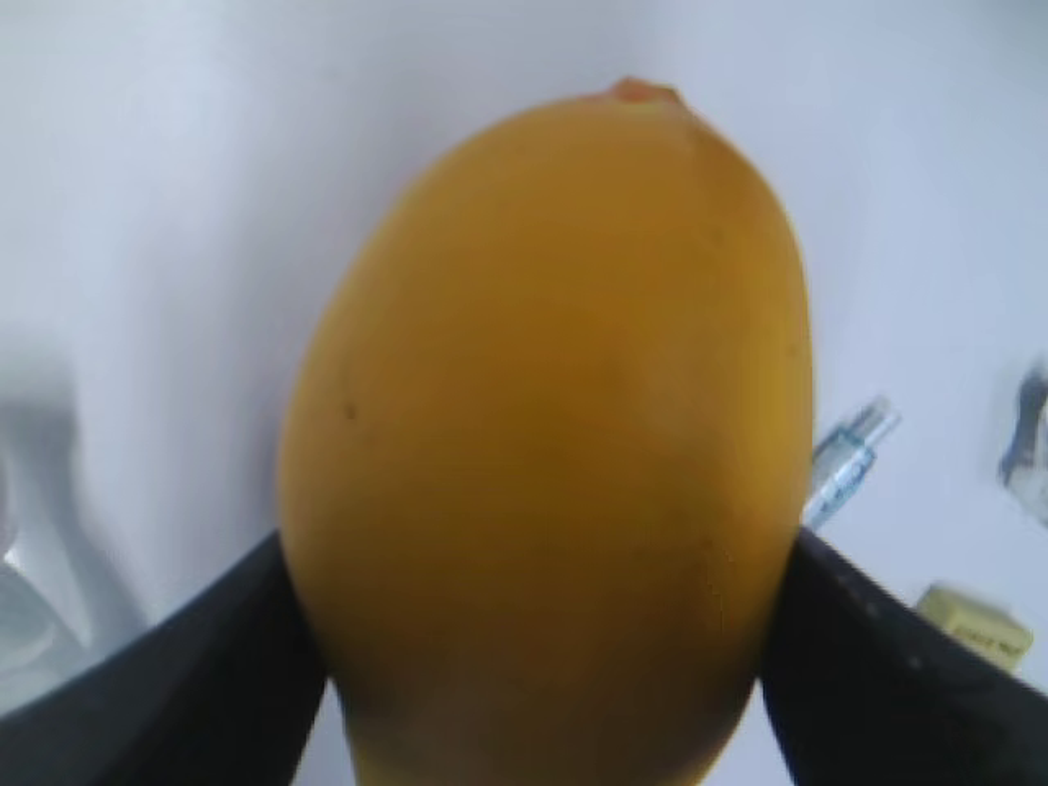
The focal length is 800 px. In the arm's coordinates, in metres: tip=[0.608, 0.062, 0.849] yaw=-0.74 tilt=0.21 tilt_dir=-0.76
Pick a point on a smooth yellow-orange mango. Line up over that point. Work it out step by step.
Smooth yellow-orange mango: pixel (547, 446)
Going straight down, the gripper lands at: (542, 603)
Gap right in the picture ≈ -0.006 m
Gap up in the picture ≈ 0.041 m
Picture right, in the arm's axes = (cos(yaw), sin(yaw)) = (cos(-0.74), sin(-0.74)) = (0.738, -0.674)
Picture up, in the arm's axes = (-sin(yaw), cos(yaw)) = (0.674, 0.738)
Move = gap right × picture right + gap up × picture up = -0.006 × (0.738, -0.674) + 0.041 × (0.674, 0.738) = (0.023, 0.034) m
New position = tip + move = (0.608, 0.062) + (0.023, 0.034) = (0.631, 0.096) m
Length of the move = √(0.023² + 0.034²) = 0.041 m
Lined up to begin with (within 0.02 m)? 0.041 ≥ 0.02, so no
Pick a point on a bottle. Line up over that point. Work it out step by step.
Bottle: pixel (842, 459)
Going straight down, the gripper lands at: (542, 603)
Gap right in the picture ≈ 0.093 m
Gap up in the picture ≈ -0.018 m (measured in the arm's xy plane; from this camera angle, the point appears above the landing spot)
Picture right, in the arm's axes = (cos(yaw), sin(yaw)) = (cos(-0.74), sin(-0.74)) = (0.738, -0.674)
Picture up, in the arm's axes = (-sin(yaw), cos(yaw)) = (0.674, 0.738)
Move = gap right × picture right + gap up × picture up = 0.093 × (0.738, -0.674) + (-0.018) × (0.674, 0.738) = (0.057, -0.076) m
New position = tip + move = (0.608, 0.062) + (0.057, -0.076) = (0.665, -0.014) m
Length of the move = √(0.057² + (-0.076)²) = 0.095 m
Lined up to begin with (within 0.02 m)? 0.095 ≥ 0.02, so no
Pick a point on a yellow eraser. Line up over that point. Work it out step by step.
Yellow eraser: pixel (970, 621)
Going straight down, the gripper lands at: (542, 603)
Gap right in the picture ≈ 0.140 m
Gap up in the picture ≈ -0.073 m
Picture right, in the arm's axes = (cos(yaw), sin(yaw)) = (cos(-0.74), sin(-0.74)) = (0.738, -0.674)
Picture up, in the arm's axes = (-sin(yaw), cos(yaw)) = (0.674, 0.738)
Move = gap right × picture right + gap up × picture up = 0.140 × (0.738, -0.674) + (-0.073) × (0.674, 0.738) = (0.054, -0.148) m
New position = tip + move = (0.608, 0.062) + (0.054, -0.148) = (0.662, -0.086) m
Length of the move = √(0.054² + (-0.148)²) = 0.158 m
Lined up to begin with (within 0.02 m)? 0.158 ≥ 0.02, so no
